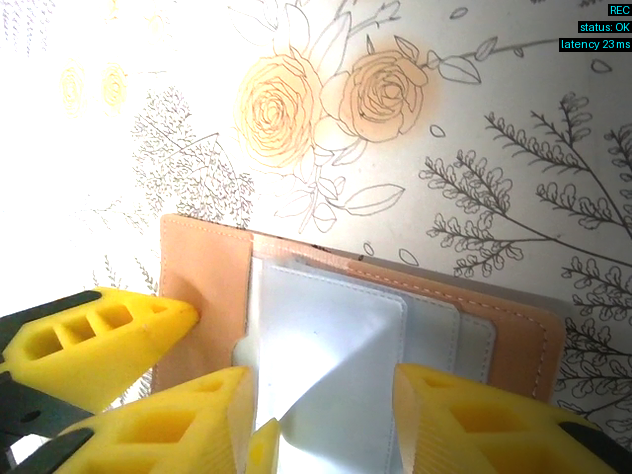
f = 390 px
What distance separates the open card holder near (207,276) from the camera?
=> 165 millimeters
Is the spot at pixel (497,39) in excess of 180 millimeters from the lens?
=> no
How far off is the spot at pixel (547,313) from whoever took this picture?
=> 95 millimeters
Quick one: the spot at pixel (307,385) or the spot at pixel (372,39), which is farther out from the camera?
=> the spot at pixel (307,385)
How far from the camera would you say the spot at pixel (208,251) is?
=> 163 millimeters
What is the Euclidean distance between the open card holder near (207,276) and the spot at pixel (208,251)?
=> 11 millimeters
